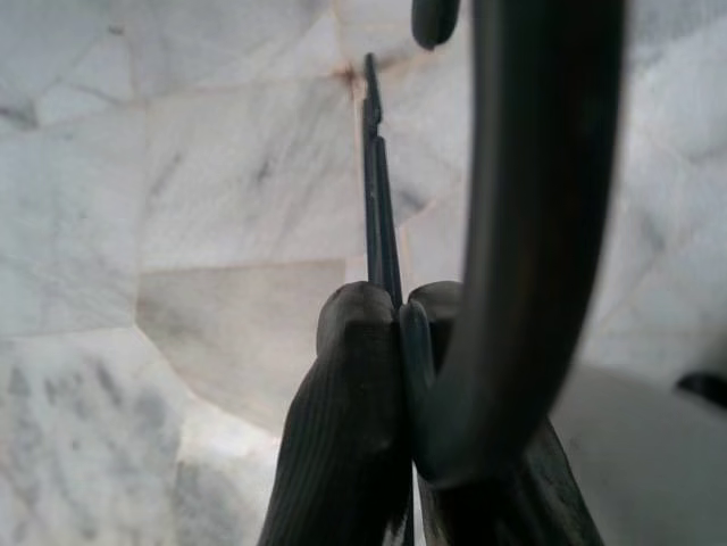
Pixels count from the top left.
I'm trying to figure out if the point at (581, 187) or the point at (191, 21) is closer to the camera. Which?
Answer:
point at (581, 187)
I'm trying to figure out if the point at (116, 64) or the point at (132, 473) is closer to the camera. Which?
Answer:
point at (132, 473)
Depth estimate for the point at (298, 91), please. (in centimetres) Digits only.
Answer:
71.6
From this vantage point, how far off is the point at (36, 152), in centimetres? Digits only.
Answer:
79.9
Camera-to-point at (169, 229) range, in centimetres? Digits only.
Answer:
71.4
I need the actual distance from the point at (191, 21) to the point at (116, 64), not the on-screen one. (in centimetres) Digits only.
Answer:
15.6
